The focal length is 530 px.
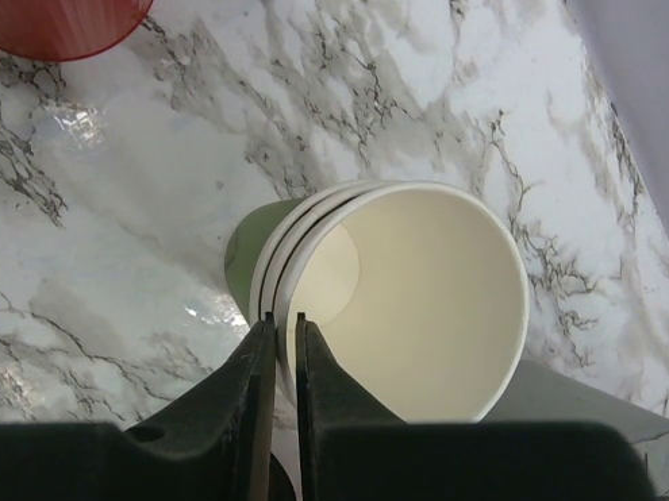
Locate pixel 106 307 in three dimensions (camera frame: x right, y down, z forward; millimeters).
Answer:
(-118, 29, 267)

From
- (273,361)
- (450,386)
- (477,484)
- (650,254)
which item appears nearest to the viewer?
(477,484)

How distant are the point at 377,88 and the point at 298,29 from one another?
0.06m

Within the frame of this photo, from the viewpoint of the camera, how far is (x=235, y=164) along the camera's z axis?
282 mm

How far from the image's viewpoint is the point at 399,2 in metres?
0.30

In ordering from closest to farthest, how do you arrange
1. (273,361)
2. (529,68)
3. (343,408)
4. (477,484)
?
(477,484) < (343,408) < (273,361) < (529,68)

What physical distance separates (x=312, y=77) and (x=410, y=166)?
78 mm

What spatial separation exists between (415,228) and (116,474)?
168mm

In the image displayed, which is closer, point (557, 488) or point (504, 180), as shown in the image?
point (557, 488)

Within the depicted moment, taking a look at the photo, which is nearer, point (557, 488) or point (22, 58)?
point (557, 488)

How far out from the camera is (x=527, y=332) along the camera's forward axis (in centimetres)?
37.0

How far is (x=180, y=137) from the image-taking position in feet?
0.89

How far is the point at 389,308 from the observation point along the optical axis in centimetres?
22.4

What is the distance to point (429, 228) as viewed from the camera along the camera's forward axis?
195 mm

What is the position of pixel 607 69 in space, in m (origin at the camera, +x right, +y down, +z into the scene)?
(0.182, -0.121, 0.364)

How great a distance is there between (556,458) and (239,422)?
63 millimetres

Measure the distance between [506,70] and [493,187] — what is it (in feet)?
0.24

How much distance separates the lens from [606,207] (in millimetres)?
382

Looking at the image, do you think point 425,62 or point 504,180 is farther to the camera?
point 504,180

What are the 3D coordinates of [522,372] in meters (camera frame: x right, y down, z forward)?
(0.122, 0.079, 0.350)

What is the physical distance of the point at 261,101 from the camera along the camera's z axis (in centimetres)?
28.3

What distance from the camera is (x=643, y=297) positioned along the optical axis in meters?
0.41

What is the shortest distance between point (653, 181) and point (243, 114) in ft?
0.99
